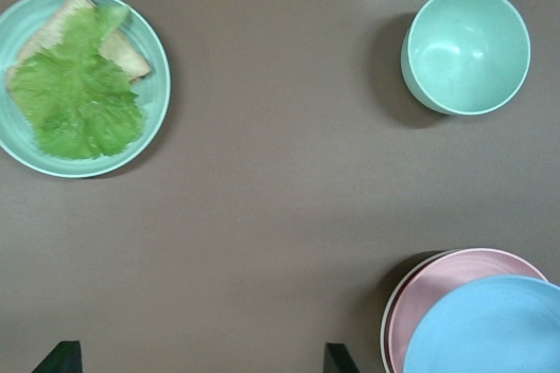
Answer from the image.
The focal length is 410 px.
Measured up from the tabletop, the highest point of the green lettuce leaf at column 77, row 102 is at 4.7 centimeters.
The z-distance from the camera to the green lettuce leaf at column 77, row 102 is 41.8 centimeters.
